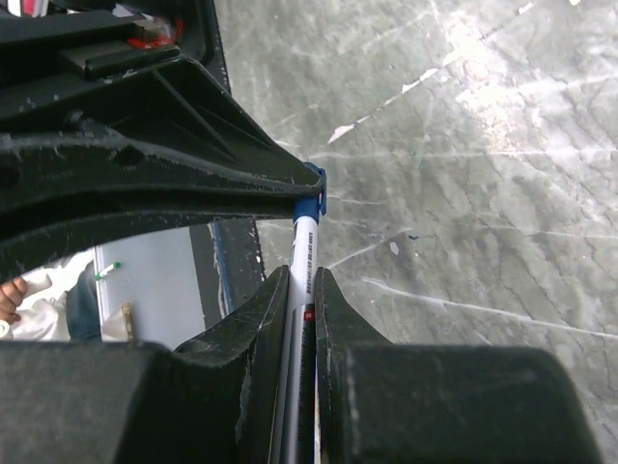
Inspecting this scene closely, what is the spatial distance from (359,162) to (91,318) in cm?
84.4

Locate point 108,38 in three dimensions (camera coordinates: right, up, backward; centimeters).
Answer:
(-7.5, 6.9, -13.6)

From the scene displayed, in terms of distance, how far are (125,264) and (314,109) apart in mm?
467

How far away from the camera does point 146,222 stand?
0.14 metres

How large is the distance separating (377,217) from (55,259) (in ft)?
0.55

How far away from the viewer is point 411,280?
217mm

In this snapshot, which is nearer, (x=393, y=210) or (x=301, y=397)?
(x=301, y=397)

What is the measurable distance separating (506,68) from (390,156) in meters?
0.07

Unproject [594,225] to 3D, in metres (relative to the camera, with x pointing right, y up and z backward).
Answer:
(0.113, 0.002, -0.153)

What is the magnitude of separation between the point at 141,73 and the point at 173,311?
0.38 metres

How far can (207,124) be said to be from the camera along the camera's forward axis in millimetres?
149

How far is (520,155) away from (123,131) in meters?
0.17

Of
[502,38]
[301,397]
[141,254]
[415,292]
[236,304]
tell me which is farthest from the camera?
[141,254]

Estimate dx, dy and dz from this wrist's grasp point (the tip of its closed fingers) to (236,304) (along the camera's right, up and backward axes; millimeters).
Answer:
(-70, -52, -206)

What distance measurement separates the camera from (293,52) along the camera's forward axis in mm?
291

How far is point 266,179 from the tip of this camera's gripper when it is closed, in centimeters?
4.1

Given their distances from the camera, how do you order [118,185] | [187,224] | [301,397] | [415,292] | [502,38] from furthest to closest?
[415,292] → [502,38] → [187,224] → [118,185] → [301,397]

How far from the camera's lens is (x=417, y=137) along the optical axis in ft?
0.70

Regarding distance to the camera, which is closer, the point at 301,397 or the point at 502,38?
the point at 301,397

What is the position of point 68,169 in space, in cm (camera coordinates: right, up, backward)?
(-7.0, 1.7, -10.7)

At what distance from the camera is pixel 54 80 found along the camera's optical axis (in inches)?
4.50

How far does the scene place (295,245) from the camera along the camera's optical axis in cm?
14.4

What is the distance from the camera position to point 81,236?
0.13 metres

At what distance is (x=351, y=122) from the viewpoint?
0.25 metres

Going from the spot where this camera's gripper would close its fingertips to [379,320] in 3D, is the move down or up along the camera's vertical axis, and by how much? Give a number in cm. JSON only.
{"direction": "down", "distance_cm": 3.8}

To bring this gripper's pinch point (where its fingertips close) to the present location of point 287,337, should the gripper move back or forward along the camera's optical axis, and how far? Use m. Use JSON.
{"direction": "back", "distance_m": 0.034}
